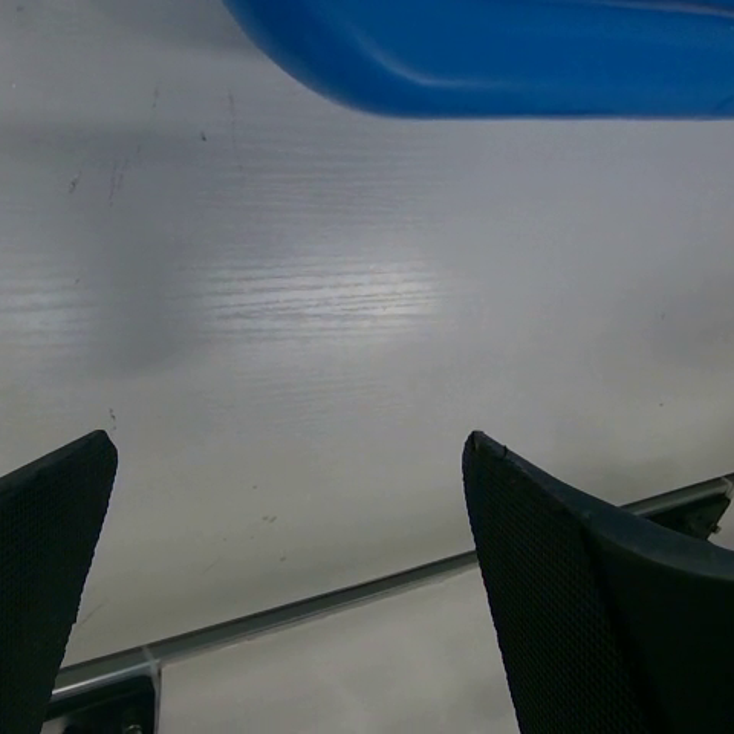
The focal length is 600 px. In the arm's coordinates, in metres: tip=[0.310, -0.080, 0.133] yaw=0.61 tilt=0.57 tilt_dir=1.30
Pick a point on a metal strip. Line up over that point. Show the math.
Metal strip: at (141, 661)
Where the gripper would land: (164, 276)
Error right in the image ≈ -0.042 m
Error up in the image ≈ -0.239 m
Image right, in the arm's axes = (cos(yaw), sin(yaw)) = (cos(0.61), sin(0.61)) = (0.820, 0.573)
Image up, in the arm's axes = (-sin(yaw), cos(yaw)) = (-0.573, 0.820)
Move = error right × image right + error up × image up = -0.042 × (0.820, 0.573) + (-0.239) × (-0.573, 0.820) = (0.103, -0.220) m
New position = tip + move = (0.310, -0.080) + (0.103, -0.220) = (0.413, -0.300) m
Length of the move = √(0.103² + (-0.220)²) = 0.243 m
Lined up to begin with (within 0.02 m)? 0.243 ≥ 0.02, so no
